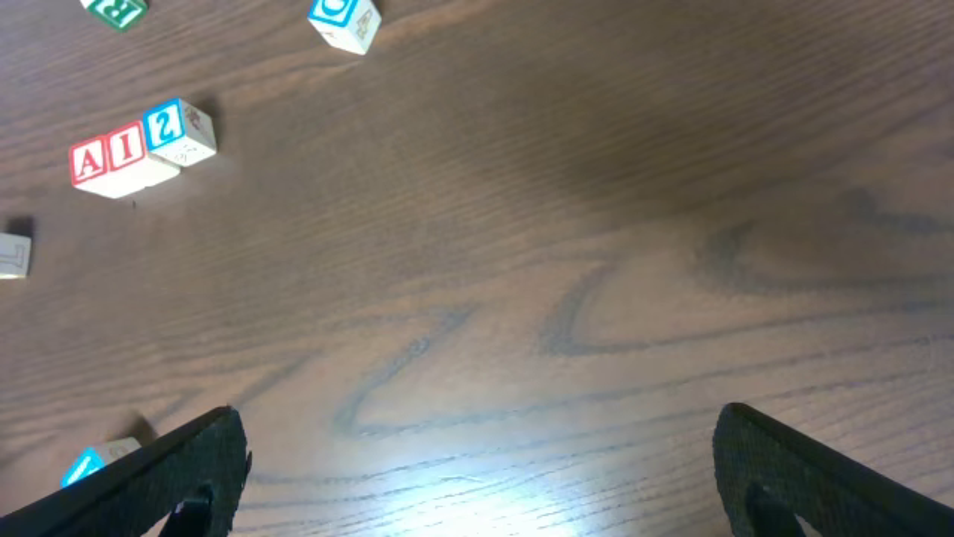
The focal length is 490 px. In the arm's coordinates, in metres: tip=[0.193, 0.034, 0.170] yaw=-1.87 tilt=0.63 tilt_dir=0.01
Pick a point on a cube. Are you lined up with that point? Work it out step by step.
Cube: at (90, 161)
Spot straight below the gripper: (543, 382)
Error right in the image ≈ -0.294 m
Error up in the image ≈ 0.139 m
Image right, in the arm's axes = (cos(yaw), sin(yaw)) = (cos(-1.87), sin(-1.87)) = (-0.295, -0.956)
Image up, in the arm's axes = (-sin(yaw), cos(yaw)) = (0.956, -0.295)
Move = error right * image right + error up * image up = -0.294 * (-0.295, -0.956) + 0.139 * (0.956, -0.295) = (0.220, 0.240) m
New position = tip + move = (0.193, 0.034) + (0.220, 0.240) = (0.413, 0.274) m
Distance to move = sqrt(0.220^2 + 0.240^2) = 0.326 m
Lined up (within 0.02 m)? 0.326 >= 0.02, so no
